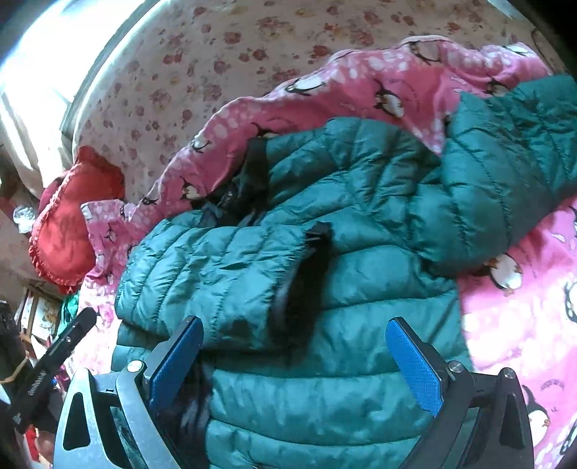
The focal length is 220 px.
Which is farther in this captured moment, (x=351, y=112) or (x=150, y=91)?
(x=150, y=91)

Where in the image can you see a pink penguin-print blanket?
(522, 318)

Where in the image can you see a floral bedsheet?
[216,53]

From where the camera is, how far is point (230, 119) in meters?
0.265

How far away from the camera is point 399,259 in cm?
15.0

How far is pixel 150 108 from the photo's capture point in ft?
1.020

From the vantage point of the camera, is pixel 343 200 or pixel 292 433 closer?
pixel 292 433

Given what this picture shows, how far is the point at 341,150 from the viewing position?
21.5cm

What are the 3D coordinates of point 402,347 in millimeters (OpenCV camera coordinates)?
(51, 42, 85)

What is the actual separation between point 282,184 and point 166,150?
0.289 m

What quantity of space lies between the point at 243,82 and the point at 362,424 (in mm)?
413

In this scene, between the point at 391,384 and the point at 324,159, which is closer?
the point at 391,384

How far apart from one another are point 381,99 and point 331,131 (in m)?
0.088

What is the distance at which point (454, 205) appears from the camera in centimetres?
12.6

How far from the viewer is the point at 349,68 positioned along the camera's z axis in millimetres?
198

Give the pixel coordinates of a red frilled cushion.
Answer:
(68, 223)

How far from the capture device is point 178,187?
0.363 m

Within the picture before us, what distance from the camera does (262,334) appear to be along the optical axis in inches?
5.72

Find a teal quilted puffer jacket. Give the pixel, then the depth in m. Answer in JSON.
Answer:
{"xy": [361, 223], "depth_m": 0.183}

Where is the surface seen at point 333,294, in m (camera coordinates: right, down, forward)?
(0.032, 0.030, 0.164)
